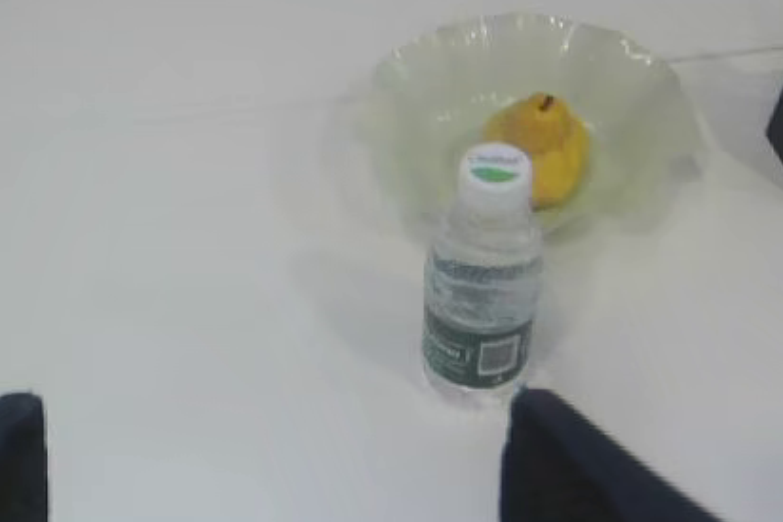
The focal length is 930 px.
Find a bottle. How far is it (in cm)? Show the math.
Pixel: (485, 257)
Endpoints: (427, 272), (540, 276)
Apparent span = sqrt((540 - 427)^2 + (276 - 272)^2) = 113 px
Real span: about 5.5 cm
Distance from the camera = focal length * real span / apparent span = 930 * 5.5 / 113 = 45.3 cm
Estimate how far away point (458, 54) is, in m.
0.697
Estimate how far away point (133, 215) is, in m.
0.675
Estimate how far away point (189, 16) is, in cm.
83.1
